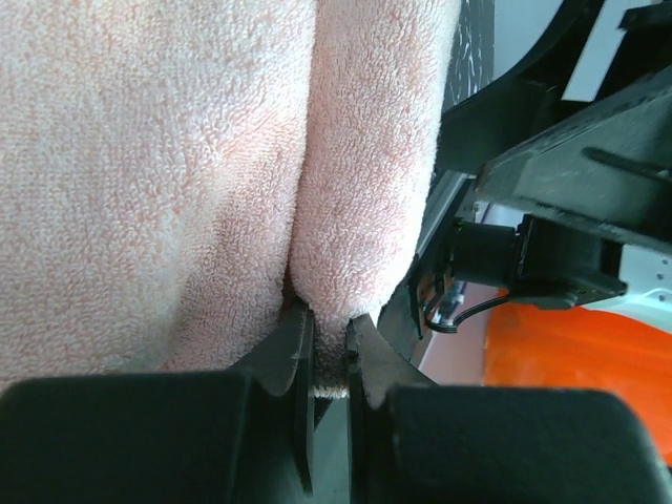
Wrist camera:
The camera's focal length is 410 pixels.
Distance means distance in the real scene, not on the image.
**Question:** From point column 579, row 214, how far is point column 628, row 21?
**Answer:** roughly 12.0 cm

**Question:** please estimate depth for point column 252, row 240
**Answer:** roughly 12.0 cm

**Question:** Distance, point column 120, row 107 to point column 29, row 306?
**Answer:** roughly 4.7 cm

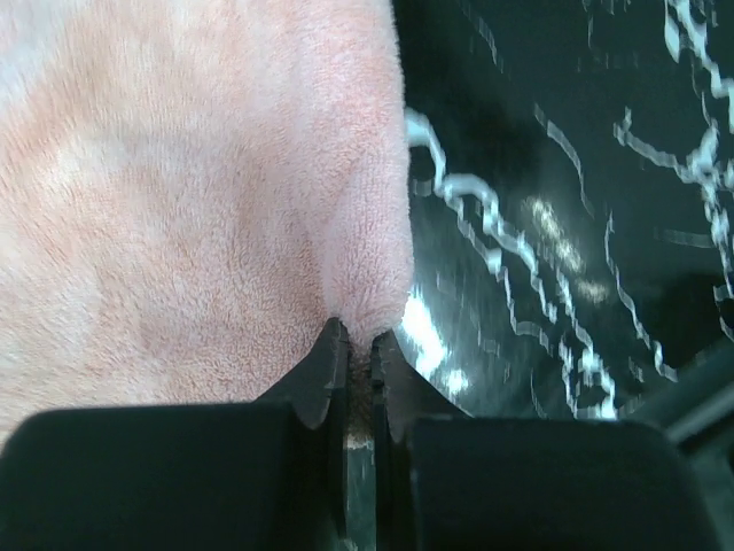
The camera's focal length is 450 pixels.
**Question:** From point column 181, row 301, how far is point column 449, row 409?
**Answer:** roughly 11.4 cm

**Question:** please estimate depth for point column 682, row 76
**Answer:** roughly 20.0 cm

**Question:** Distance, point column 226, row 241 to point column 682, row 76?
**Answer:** roughly 21.2 cm

